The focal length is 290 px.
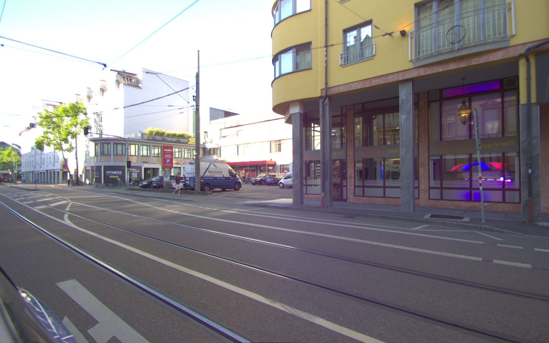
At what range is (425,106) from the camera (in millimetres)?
12903

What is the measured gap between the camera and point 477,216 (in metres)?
11.4

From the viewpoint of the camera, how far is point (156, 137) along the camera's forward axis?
4406 cm

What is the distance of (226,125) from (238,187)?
25082 millimetres

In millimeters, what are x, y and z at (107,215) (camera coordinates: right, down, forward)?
(-7589, 2055, 13272)

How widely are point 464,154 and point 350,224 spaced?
568cm

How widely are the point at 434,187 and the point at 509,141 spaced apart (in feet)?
10.2

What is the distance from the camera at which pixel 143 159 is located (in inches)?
1653

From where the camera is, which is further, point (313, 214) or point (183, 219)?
point (313, 214)

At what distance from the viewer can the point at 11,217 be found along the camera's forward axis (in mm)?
12763

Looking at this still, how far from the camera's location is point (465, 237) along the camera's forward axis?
320 inches

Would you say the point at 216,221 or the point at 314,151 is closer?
the point at 216,221

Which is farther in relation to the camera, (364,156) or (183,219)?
(364,156)

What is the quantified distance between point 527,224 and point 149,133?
4959 centimetres

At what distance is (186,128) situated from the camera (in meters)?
54.2

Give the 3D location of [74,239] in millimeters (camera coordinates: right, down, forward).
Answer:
(-5254, 1807, 7645)

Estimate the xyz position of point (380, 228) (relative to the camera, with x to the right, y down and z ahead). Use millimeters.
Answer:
(3837, 1963, 9896)

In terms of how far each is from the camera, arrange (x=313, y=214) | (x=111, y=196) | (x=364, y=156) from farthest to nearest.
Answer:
(x=111, y=196)
(x=364, y=156)
(x=313, y=214)

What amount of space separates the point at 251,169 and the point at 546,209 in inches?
1397

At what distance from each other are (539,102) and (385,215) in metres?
5.90

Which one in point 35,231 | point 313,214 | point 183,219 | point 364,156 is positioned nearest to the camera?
point 35,231

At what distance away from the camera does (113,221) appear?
11174mm

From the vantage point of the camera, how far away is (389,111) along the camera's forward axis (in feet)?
45.7
